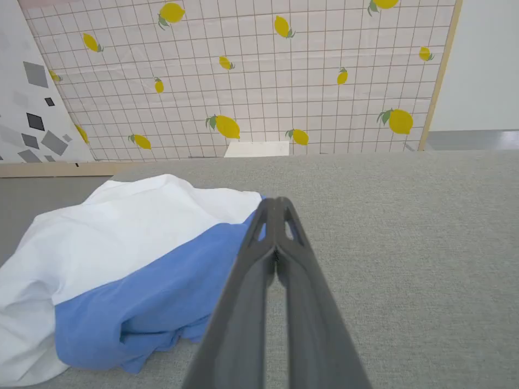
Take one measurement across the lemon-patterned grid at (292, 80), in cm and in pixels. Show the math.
Physical size ≈ 124.2 cm
Edge pixels: (61, 80), (436, 80)
Size in pixels = 436 − 61 = 375 px
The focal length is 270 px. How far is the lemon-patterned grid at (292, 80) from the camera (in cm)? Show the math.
Distance = focal length × physical size ÷ size in pixels = 270 × 124.2 ÷ 375 = 89.4 cm
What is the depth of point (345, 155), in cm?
45.1
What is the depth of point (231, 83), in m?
0.884
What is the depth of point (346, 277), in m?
0.250
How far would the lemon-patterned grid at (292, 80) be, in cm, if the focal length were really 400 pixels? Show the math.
Distance = focal length × physical size ÷ size in pixels = 400 × 124.2 ÷ 375 = 132.5 cm
